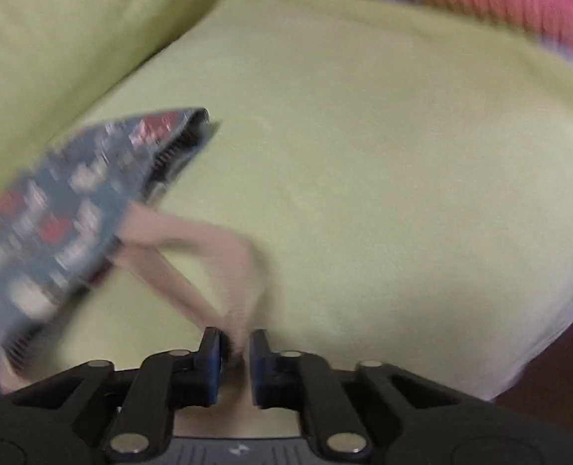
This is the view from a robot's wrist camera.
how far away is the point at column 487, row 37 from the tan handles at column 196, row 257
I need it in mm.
About 345 millimeters.

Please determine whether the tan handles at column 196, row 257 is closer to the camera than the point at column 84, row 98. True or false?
True.

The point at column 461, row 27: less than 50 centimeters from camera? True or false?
True.

